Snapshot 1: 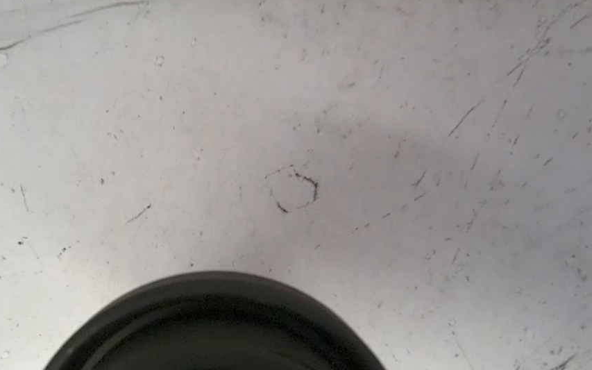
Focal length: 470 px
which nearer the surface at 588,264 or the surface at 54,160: The surface at 54,160
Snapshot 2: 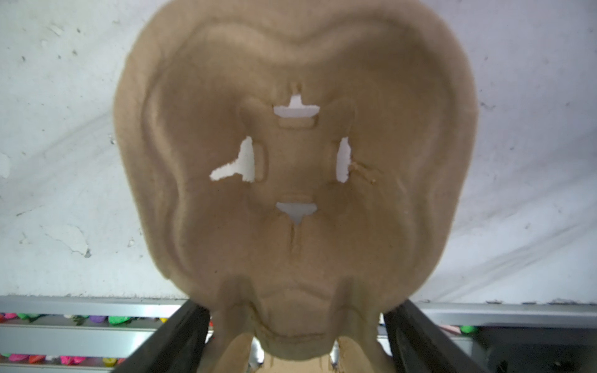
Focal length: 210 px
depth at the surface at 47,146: 11 cm
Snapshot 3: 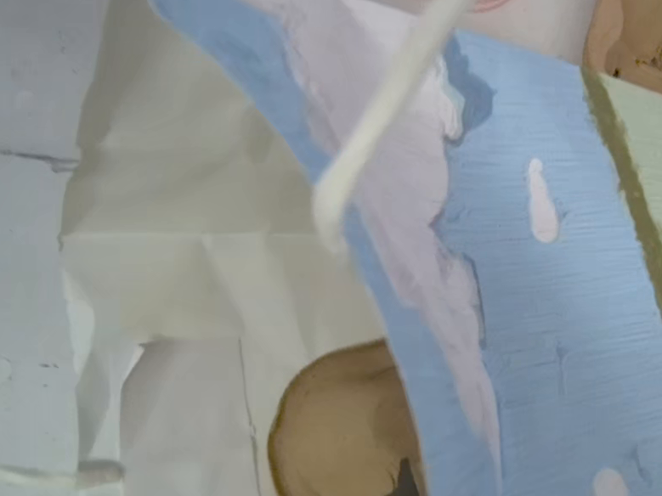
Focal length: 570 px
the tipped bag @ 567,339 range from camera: 11 cm
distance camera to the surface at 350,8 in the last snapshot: 12 cm
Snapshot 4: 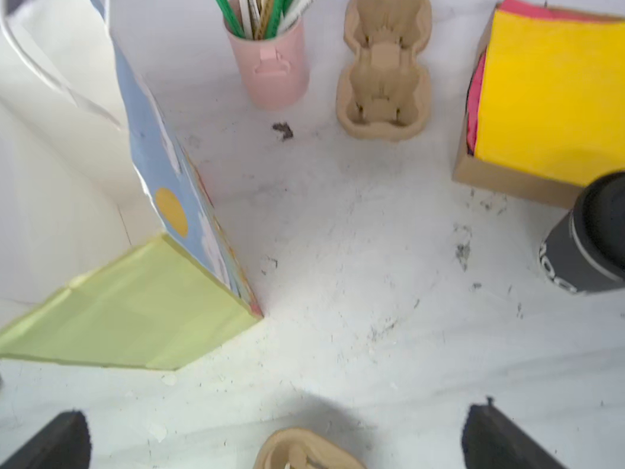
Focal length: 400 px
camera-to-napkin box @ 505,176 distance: 45 cm
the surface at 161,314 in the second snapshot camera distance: 13 cm
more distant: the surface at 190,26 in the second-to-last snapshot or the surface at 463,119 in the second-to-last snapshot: The surface at 463,119 in the second-to-last snapshot
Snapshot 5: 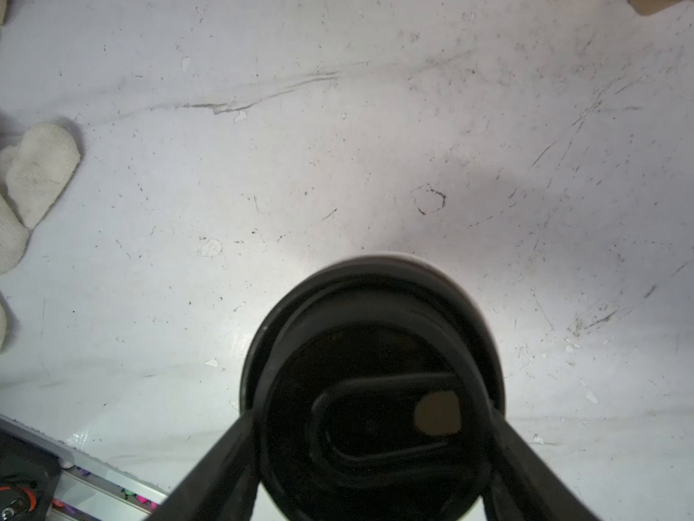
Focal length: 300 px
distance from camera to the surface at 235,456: 8 cm
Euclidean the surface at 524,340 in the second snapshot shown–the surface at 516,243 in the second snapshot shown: 6 cm
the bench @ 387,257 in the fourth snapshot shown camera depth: 46 cm
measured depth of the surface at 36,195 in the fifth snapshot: 23 cm
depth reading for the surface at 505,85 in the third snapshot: 14 cm
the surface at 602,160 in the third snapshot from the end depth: 15 cm
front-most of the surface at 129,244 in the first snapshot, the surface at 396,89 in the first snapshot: The surface at 129,244 in the first snapshot
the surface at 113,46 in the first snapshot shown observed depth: 22 cm
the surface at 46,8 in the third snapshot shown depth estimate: 36 cm
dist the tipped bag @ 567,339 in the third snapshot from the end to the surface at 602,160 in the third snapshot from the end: 6 cm
